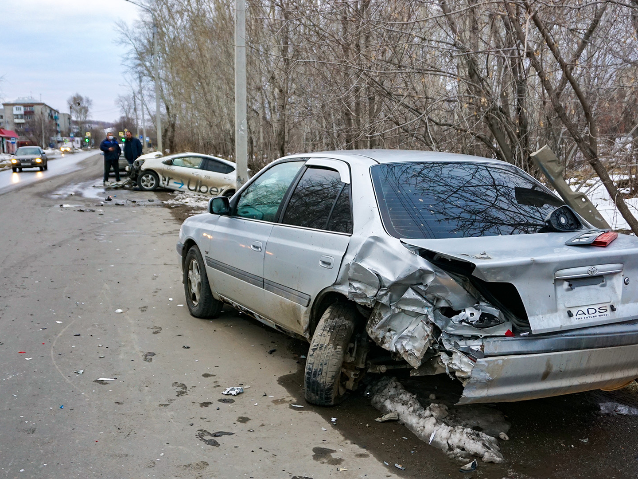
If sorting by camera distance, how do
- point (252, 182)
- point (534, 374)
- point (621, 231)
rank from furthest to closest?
point (621, 231), point (252, 182), point (534, 374)

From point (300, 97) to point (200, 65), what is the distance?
52.9 ft

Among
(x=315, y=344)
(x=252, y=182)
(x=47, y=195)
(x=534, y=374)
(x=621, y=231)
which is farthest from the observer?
(x=47, y=195)

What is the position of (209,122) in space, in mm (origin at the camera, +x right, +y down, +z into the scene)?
(-5745, -6183, 31309)

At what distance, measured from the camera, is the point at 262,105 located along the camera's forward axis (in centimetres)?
1871

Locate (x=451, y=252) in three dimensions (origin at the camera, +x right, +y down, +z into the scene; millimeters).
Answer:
(709, 67, 3114)

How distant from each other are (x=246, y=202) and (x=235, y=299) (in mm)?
869

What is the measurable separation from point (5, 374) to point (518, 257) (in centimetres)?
370

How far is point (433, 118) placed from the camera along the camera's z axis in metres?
8.51

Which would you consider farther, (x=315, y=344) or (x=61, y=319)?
(x=61, y=319)

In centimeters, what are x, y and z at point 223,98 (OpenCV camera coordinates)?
(-437, -643, 2712)

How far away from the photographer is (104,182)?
2196 centimetres

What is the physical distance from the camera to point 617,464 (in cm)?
305

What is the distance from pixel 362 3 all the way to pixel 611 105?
393cm

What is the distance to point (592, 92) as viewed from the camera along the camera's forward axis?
316 inches

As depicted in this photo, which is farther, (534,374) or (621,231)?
(621,231)

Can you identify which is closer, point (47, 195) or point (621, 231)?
point (621, 231)

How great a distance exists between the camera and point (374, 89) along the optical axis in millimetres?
8426

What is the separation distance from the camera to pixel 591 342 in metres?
3.00

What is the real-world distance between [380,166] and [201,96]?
28108 millimetres

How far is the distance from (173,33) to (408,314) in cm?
3667

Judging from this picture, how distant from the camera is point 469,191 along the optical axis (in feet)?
12.7

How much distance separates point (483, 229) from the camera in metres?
3.55
